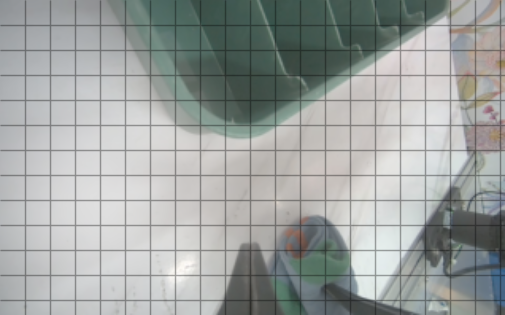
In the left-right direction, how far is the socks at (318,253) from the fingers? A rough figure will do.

0.06 m right

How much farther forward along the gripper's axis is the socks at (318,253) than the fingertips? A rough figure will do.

0.04 m

